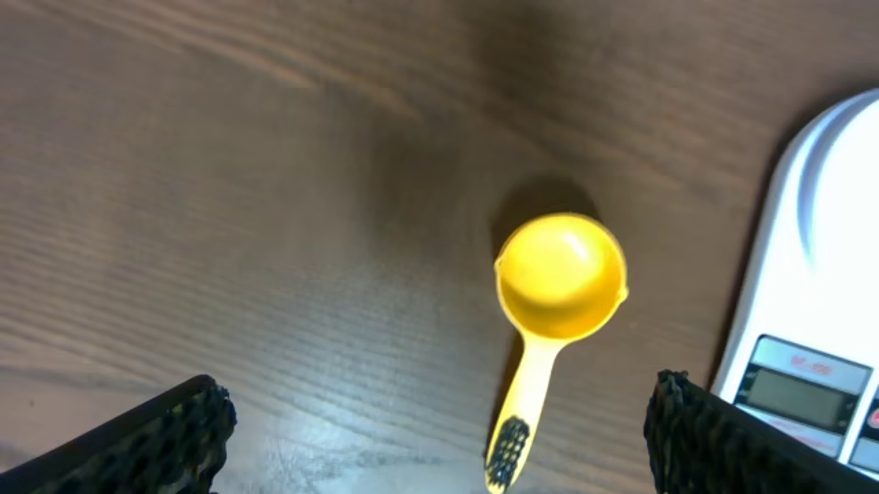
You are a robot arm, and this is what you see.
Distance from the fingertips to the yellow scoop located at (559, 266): 16.9 cm.
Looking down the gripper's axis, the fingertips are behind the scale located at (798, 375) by 11.3 cm.
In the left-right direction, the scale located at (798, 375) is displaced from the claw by 19.3 cm right.
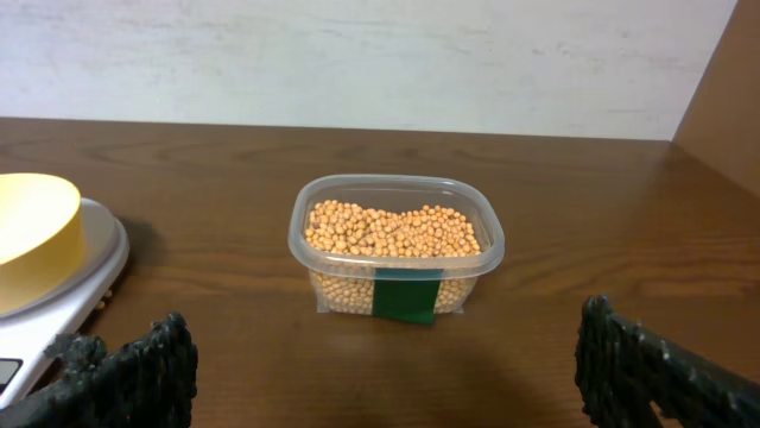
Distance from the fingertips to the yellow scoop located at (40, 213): 31.7 cm.
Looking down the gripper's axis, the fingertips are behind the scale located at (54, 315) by 13.7 cm.
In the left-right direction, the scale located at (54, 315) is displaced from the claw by 22.4 cm left.
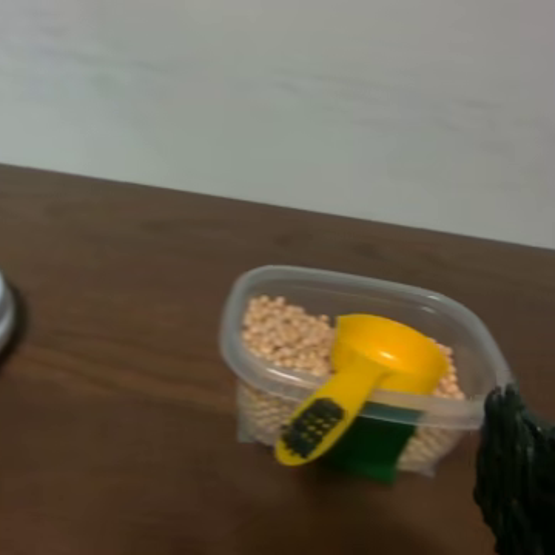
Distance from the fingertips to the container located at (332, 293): 26.1 cm.
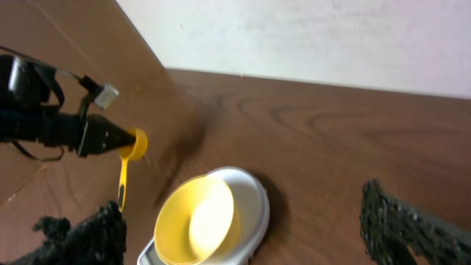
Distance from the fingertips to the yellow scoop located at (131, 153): 40.4 cm.
